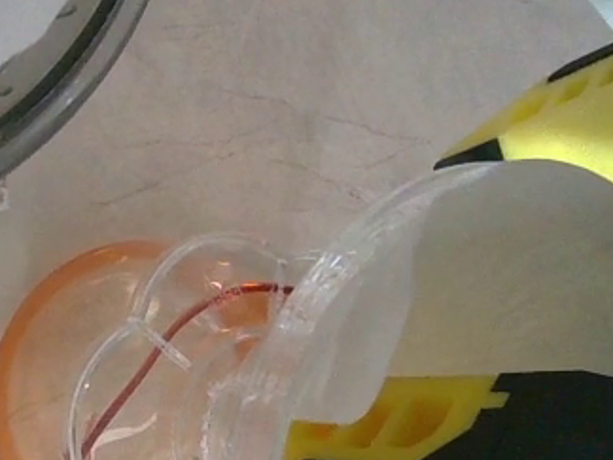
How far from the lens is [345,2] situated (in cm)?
32.2

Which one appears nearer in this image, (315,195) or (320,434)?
(320,434)

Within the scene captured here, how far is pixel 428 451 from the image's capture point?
0.11m

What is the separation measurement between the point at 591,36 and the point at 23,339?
33.0 cm

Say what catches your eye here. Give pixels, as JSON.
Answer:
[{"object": "glass cup", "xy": [157, 426]}]

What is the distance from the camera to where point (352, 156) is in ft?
1.05

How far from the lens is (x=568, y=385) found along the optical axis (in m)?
0.11

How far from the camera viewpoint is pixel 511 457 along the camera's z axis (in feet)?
0.34

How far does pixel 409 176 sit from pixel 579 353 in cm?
19.1

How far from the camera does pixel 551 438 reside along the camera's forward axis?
101 mm

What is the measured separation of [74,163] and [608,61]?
161mm

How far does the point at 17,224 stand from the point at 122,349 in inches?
2.20

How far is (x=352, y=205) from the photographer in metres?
0.32

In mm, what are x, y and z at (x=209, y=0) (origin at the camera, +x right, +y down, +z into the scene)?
(-37, -87, 284)

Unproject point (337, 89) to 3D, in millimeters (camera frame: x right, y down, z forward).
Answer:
(12, -58, 317)

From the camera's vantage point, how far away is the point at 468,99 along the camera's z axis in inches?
14.22

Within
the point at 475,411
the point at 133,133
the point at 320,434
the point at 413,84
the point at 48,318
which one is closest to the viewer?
the point at 475,411

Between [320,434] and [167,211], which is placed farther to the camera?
[167,211]
